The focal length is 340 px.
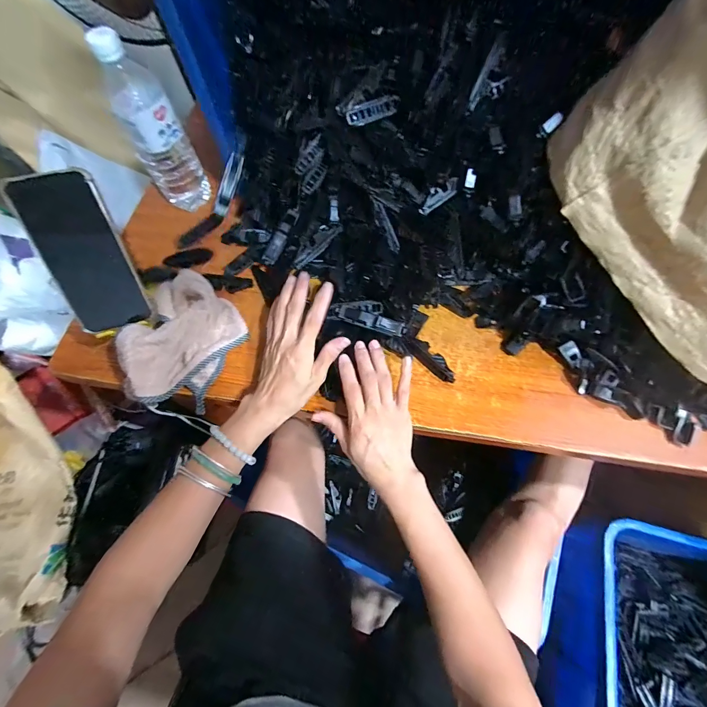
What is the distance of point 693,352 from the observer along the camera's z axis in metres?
0.331

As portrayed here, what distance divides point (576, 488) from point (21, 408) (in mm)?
906

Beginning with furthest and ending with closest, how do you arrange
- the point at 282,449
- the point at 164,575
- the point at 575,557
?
the point at 575,557
the point at 282,449
the point at 164,575

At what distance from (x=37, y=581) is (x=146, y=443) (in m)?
0.240

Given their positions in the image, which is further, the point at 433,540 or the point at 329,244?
the point at 329,244

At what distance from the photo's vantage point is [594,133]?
33.1 centimetres

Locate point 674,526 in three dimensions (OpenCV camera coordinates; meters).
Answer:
(0.546, 0.294, 0.584)

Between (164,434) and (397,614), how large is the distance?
0.515 metres

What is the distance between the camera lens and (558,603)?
2.322 ft

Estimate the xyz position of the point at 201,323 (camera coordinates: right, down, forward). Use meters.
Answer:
(-0.188, -0.037, 0.424)

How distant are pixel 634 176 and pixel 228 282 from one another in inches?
18.32

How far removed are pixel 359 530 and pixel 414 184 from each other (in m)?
0.746

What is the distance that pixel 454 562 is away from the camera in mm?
327

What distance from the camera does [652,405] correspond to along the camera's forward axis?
375mm

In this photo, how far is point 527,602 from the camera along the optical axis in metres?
0.462

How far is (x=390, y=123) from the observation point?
0.419m

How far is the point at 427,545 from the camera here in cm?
33.4

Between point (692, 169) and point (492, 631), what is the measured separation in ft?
1.415

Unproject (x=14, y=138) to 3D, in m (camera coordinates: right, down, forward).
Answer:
(-0.774, -0.492, 0.785)

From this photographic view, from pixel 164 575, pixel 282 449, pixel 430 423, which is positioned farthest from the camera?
pixel 282 449

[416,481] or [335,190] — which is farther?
[335,190]

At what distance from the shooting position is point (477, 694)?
0.884ft

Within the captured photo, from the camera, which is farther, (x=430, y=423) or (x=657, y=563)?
(x=657, y=563)
